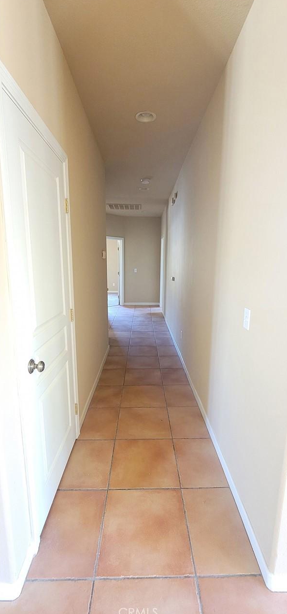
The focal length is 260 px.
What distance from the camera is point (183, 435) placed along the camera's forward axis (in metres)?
2.05

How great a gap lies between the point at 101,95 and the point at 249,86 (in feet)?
4.01

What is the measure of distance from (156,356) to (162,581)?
2673mm

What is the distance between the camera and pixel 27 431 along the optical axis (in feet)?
3.76

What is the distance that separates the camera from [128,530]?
4.37 feet

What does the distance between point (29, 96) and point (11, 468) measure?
5.15ft

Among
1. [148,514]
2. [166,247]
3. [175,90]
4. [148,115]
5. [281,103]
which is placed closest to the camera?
[281,103]

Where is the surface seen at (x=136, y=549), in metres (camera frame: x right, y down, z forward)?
(-0.04, 1.15, 1.24)

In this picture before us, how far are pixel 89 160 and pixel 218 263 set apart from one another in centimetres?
160

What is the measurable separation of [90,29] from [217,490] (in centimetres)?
274

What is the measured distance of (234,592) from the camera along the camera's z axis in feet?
3.56

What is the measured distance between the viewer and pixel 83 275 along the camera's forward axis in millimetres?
2266

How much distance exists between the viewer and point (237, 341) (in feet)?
4.92

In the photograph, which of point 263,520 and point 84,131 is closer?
point 263,520

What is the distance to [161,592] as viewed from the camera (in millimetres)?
1079

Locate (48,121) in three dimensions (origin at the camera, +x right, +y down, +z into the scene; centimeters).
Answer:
(-51, -98, 138)

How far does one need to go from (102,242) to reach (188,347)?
164 cm

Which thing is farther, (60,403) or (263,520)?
(60,403)

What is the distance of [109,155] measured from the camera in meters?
3.22

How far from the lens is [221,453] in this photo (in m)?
1.77

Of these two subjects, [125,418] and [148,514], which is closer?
[148,514]

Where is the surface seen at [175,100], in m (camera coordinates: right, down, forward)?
(0.26, -1.66, 2.09)

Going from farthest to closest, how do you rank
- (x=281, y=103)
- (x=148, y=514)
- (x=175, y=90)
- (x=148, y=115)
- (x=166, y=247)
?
1. (x=166, y=247)
2. (x=148, y=115)
3. (x=175, y=90)
4. (x=148, y=514)
5. (x=281, y=103)
